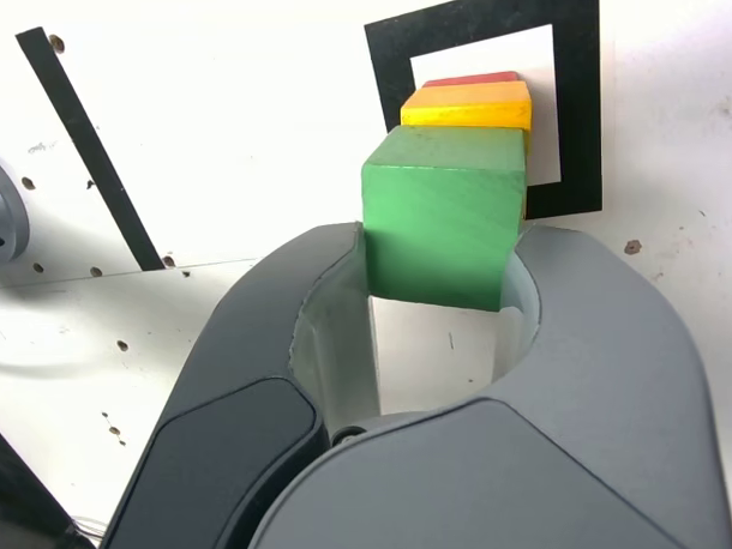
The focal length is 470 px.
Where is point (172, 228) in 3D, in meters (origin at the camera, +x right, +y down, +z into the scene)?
(-0.123, -0.029, 0.296)

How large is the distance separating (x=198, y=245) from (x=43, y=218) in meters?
0.116

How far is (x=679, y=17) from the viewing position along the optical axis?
184 mm

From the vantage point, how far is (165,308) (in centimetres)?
33.4

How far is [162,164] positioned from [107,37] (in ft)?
0.227

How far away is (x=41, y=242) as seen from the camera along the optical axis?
329 millimetres

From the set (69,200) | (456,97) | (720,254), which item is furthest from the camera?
(69,200)

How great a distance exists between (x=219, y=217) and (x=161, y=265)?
6.4cm

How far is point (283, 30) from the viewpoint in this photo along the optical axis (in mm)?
221

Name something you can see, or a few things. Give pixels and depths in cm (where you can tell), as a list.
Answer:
- green cube (442, 211): 10.7 cm
- red cube (473, 78)
- yellow cube (467, 107): 14.1 cm

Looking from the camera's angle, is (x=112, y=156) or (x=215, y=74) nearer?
(x=215, y=74)

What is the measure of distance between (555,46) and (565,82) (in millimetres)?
16

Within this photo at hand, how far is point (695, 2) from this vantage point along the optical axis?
0.181 metres

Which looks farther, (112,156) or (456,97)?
(112,156)

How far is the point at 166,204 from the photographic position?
0.943ft

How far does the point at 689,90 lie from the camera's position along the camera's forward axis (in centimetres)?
19.6

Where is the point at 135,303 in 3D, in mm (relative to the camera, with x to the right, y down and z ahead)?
(-168, 21, 339)

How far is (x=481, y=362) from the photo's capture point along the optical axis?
11.58 inches
